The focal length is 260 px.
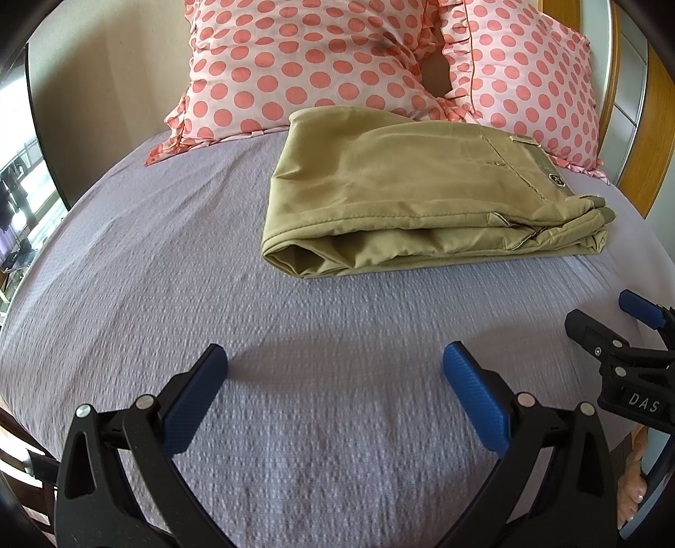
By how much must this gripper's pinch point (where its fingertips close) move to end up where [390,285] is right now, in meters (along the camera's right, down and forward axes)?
(0.029, -0.029, 0.010)

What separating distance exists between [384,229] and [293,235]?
0.04 meters

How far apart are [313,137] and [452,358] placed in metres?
0.20

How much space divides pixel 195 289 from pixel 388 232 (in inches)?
4.49

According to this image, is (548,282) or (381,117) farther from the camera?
(381,117)

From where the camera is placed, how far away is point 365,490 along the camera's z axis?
74mm

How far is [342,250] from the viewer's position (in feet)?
0.43

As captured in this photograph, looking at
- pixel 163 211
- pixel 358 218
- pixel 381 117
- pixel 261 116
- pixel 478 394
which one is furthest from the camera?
pixel 261 116

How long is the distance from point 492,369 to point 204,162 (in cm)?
33.4

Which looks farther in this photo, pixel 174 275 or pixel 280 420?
pixel 174 275

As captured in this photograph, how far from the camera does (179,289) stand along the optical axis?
13.5cm

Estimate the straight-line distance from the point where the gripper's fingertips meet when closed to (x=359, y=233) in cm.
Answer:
5.9

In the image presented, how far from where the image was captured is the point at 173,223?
181 millimetres

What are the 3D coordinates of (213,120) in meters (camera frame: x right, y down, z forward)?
(-0.175, -0.220, 0.289)

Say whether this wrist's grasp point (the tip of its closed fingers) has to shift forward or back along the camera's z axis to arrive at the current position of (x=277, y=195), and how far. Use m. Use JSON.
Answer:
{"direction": "forward", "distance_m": 0.021}

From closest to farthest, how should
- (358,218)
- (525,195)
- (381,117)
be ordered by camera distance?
(358,218)
(525,195)
(381,117)

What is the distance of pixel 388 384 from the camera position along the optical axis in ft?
0.34

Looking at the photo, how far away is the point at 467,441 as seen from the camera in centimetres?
8.4

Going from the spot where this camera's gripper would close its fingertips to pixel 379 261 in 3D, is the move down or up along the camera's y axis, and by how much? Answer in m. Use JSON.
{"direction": "up", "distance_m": 0.042}

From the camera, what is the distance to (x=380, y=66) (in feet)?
0.96

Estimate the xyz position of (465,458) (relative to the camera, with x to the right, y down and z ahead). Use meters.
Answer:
(0.055, 0.078, 0.079)

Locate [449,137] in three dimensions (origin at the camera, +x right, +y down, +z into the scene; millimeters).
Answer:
(128, -157, 244)

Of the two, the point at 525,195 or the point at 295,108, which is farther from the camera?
the point at 295,108

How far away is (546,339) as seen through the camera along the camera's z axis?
112mm

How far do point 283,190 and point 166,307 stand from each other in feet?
0.33

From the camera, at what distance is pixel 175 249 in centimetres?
15.9
